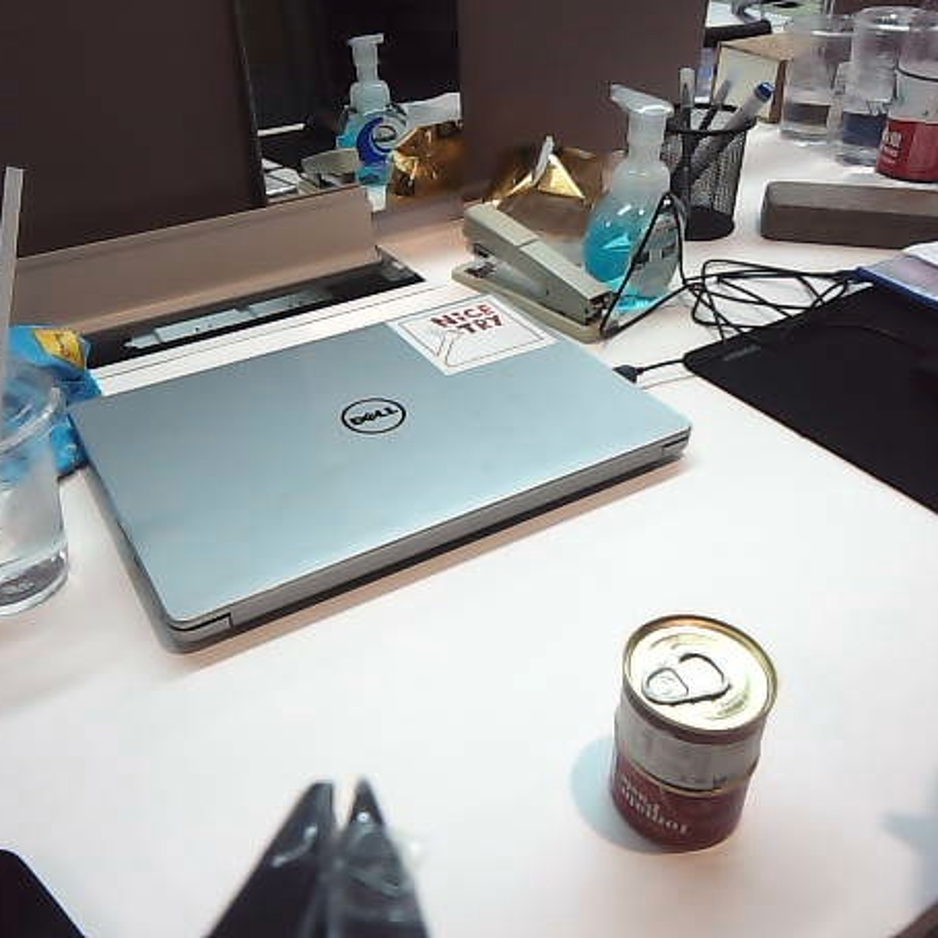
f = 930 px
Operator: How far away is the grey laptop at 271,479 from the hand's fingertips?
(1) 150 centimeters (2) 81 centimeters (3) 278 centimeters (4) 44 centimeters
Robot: 4
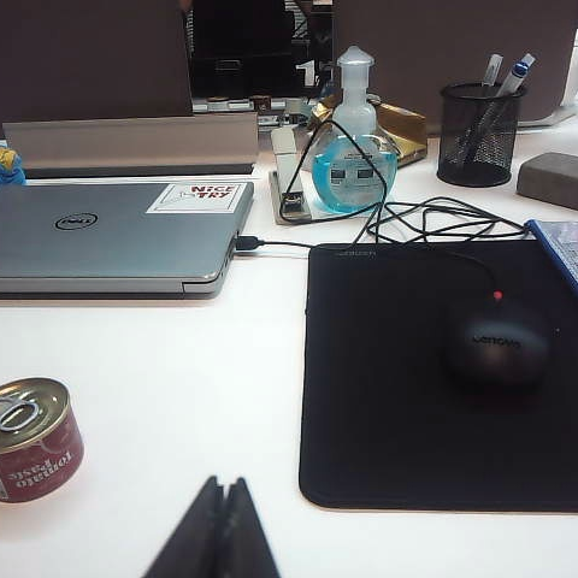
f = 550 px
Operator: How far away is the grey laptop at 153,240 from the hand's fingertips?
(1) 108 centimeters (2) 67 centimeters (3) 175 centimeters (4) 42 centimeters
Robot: 4
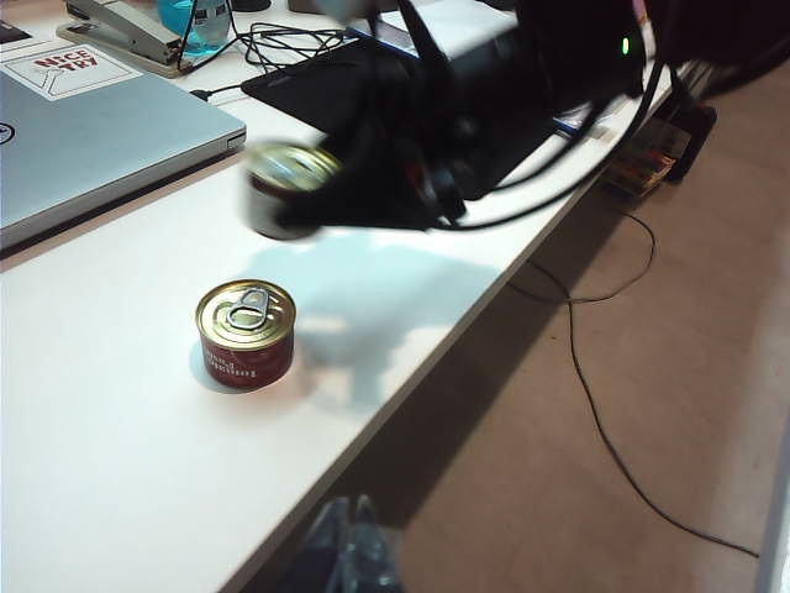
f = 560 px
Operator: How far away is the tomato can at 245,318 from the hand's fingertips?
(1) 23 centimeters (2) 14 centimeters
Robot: 1
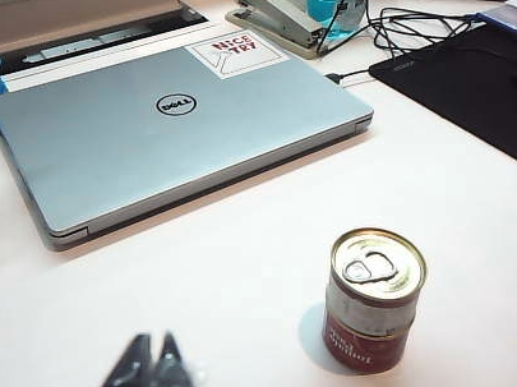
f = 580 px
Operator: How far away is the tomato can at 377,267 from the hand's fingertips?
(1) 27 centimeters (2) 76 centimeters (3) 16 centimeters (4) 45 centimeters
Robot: 1
